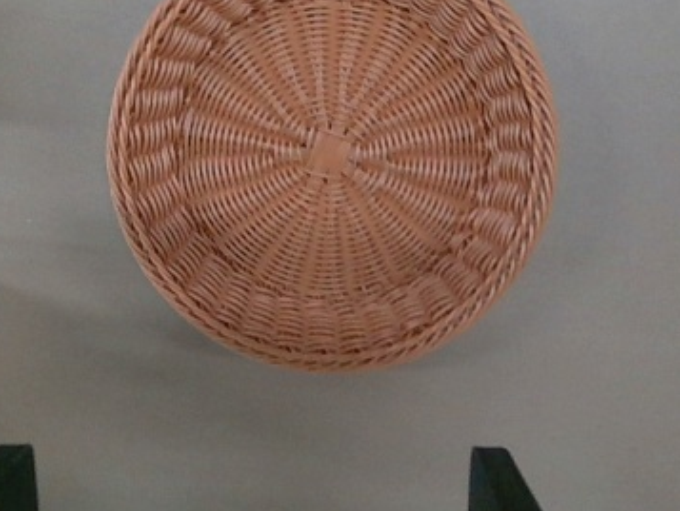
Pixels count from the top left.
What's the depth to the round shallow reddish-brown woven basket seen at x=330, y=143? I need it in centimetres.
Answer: It's 51.0 cm away.
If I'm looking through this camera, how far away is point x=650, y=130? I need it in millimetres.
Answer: The camera is 529 mm from point x=650, y=130.
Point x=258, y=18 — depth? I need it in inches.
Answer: The depth is 19.4 in.
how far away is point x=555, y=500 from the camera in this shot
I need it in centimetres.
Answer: It's about 60.0 cm away.
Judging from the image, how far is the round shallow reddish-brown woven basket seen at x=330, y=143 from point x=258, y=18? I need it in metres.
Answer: It's about 0.099 m.
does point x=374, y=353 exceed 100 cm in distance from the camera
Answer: no
